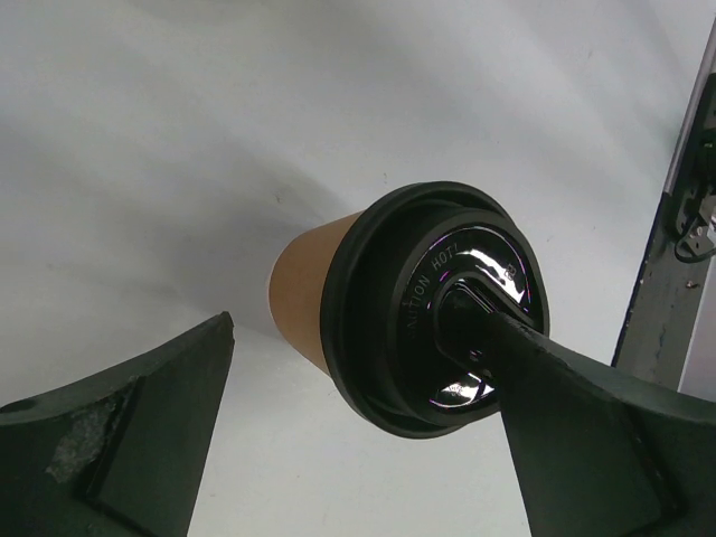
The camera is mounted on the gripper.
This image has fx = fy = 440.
1. Relative to the camera, is point (270, 151) nearer than point (158, 402)?
no
2. Relative to the camera, is point (417, 131) nearer than point (82, 67)?
no
3. Relative to the camera, is point (79, 100) nearer than point (326, 83)?
yes
